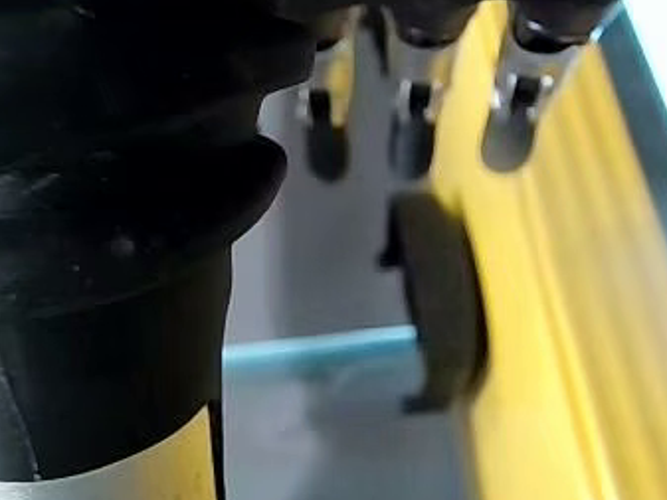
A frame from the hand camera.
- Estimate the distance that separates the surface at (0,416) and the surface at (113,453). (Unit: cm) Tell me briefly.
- Just about 1.3 centimeters.
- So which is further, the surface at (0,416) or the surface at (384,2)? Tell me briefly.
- The surface at (384,2), it's more distant.
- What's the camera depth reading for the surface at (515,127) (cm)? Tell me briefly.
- The surface at (515,127) sits about 15.0 centimeters away.
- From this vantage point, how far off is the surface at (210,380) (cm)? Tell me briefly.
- About 7.5 centimeters.
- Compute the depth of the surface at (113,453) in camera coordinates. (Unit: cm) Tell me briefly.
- That's 6.8 centimeters.
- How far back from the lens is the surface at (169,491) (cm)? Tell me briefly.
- I'd say 7.5 centimeters.
